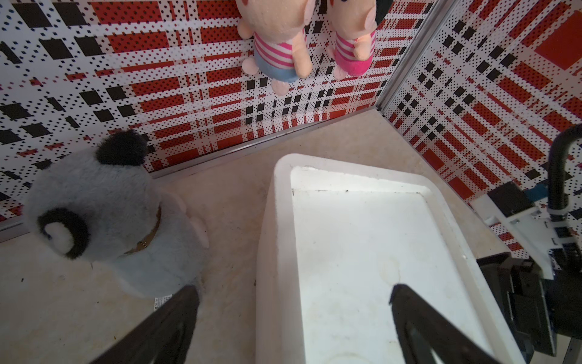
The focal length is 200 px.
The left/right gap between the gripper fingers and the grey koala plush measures 18.7 centimetres left.
